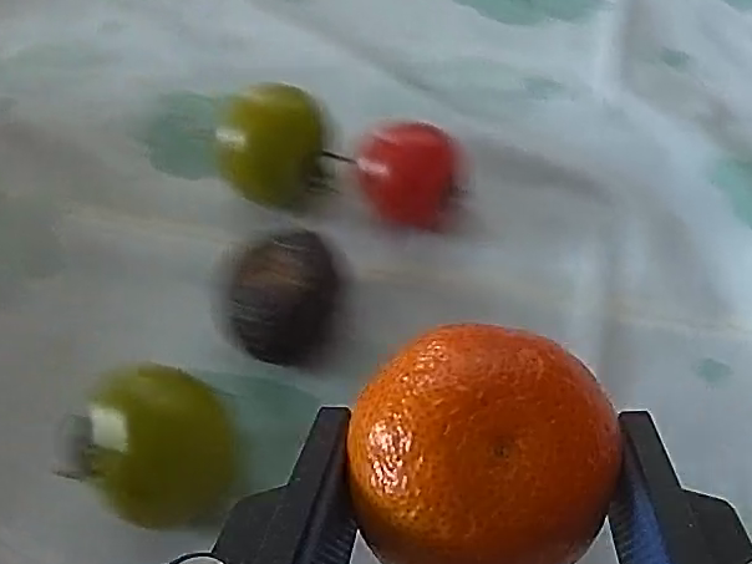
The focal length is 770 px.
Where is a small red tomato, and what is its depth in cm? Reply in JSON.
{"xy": [404, 159], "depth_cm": 21.2}
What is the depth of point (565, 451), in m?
0.098
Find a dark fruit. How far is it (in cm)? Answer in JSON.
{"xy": [286, 283], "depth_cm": 18.4}
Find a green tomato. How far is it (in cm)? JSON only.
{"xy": [265, 137], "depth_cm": 21.4}
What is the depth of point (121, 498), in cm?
14.3
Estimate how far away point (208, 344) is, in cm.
19.8
